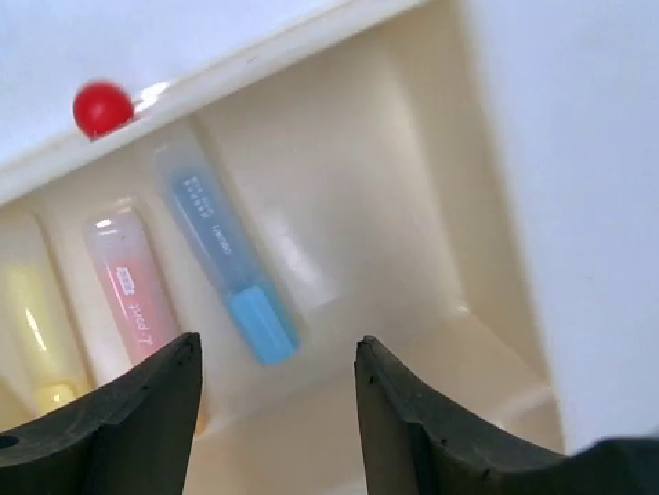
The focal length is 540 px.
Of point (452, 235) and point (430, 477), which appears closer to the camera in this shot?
point (430, 477)

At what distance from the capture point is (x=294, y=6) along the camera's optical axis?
8.28 inches

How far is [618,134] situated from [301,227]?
0.531ft

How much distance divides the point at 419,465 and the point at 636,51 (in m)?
0.26

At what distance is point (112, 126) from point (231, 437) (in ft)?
0.55

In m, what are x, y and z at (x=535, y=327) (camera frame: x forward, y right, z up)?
(0.219, 0.082, -0.032)

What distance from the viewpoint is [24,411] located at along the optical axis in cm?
23.7

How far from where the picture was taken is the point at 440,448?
7.2 centimetres

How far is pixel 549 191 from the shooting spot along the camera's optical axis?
0.28 meters

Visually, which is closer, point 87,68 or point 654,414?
point 87,68

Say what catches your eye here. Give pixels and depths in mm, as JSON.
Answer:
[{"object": "pink-red stick", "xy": [127, 288], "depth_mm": 231}, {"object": "yellow stick", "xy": [35, 320], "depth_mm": 219}, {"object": "light blue stick", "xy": [221, 250], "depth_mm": 226}, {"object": "tray", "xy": [397, 156], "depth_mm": 244}]

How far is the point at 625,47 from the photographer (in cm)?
25.5

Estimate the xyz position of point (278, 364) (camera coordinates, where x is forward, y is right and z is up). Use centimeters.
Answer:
(26.9, -2.6, -5.9)

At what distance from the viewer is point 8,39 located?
0.19m

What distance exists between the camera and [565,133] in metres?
0.27

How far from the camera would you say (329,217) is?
9.68 inches

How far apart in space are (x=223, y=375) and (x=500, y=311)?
135 millimetres

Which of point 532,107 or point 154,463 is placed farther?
point 532,107
